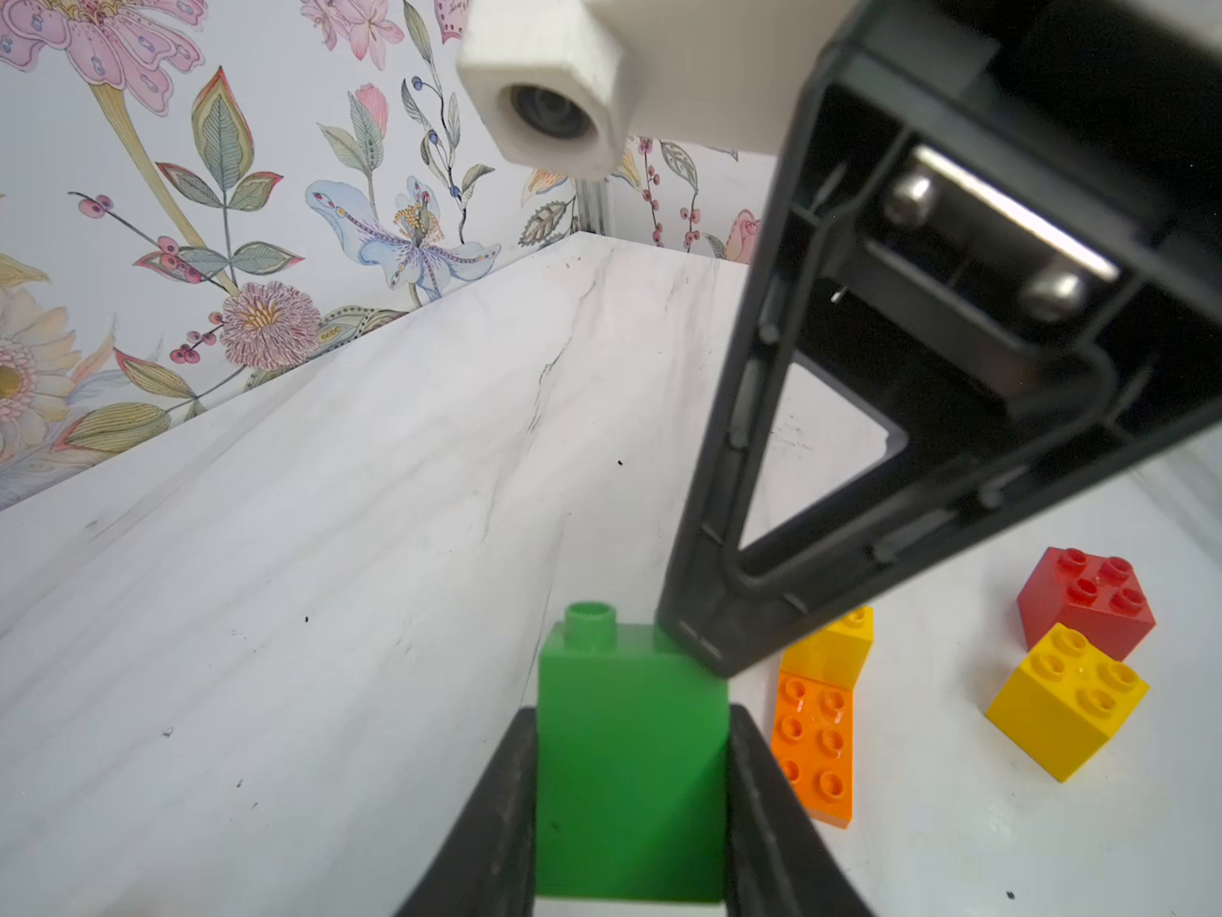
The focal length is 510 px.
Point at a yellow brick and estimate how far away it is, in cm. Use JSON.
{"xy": [1064, 701], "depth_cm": 19.0}
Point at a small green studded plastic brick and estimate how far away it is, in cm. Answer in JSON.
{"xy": [657, 740], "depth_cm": 8.2}
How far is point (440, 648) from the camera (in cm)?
26.5
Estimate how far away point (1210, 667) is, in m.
0.234
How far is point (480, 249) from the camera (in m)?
0.675
